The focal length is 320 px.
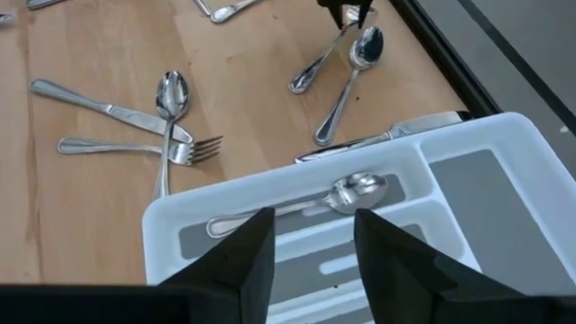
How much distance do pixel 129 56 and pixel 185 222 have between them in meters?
0.243

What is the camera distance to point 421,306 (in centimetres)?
6.5

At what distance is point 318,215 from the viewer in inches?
12.64

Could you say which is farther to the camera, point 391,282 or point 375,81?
point 375,81

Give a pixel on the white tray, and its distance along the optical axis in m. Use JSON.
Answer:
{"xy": [484, 182], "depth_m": 0.344}

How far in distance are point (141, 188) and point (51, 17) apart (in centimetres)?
30.2

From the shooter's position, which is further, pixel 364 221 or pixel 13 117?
pixel 13 117

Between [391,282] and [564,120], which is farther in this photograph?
[564,120]

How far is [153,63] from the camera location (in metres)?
0.408

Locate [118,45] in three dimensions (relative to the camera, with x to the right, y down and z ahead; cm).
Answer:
(-22.2, -15.3, 42.0)

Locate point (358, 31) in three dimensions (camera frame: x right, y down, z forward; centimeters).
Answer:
(9.6, -17.8, 44.2)

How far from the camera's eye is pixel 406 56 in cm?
42.4

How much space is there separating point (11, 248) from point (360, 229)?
35.9 cm

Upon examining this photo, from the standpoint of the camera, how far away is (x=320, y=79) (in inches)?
15.92

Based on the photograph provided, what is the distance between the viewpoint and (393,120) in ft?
1.247

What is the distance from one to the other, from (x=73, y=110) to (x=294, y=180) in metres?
0.275

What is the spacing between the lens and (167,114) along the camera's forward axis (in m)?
0.367

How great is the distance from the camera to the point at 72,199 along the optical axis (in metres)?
0.328
